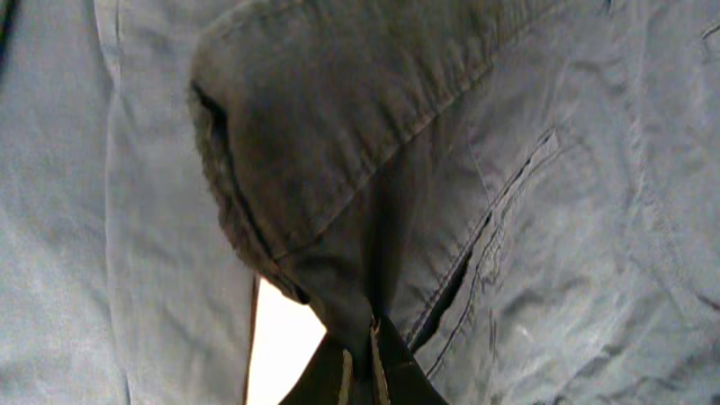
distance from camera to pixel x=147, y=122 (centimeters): 17
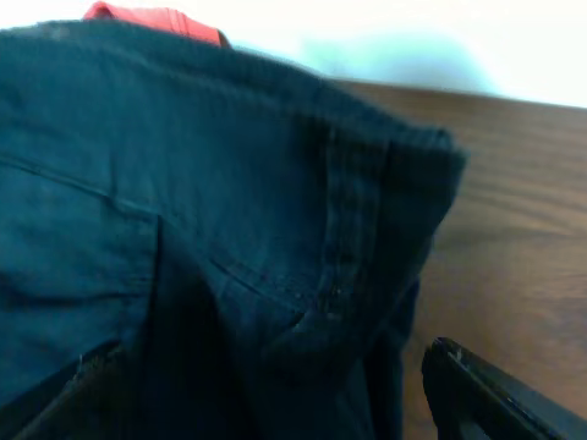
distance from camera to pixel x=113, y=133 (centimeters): 10
